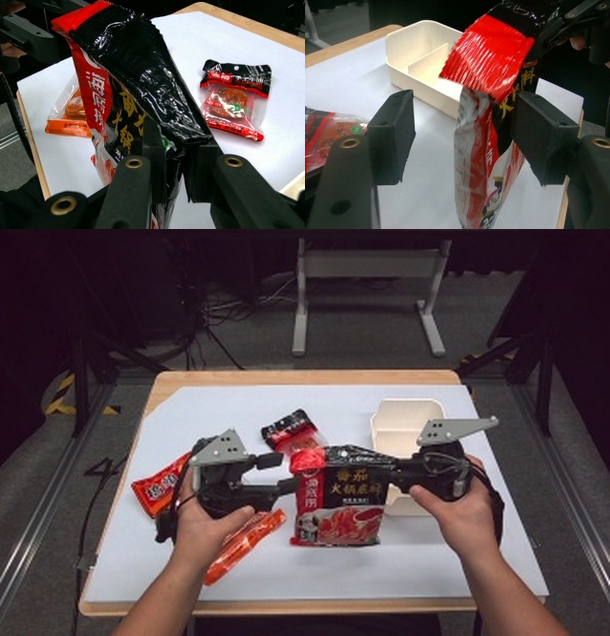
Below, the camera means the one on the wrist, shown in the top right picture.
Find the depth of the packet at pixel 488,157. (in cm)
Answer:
The camera is 14.9 centimetres from the packet at pixel 488,157.
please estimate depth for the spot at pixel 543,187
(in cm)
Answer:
About 30.0 centimetres from the camera.
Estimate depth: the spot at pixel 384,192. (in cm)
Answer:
Depth: 25.8 centimetres.
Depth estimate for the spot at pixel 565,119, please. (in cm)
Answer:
Depth: 7.9 centimetres.
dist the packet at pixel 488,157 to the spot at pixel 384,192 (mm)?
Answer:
Looks like 171 millimetres.
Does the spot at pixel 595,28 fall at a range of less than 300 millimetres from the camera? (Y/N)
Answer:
Y
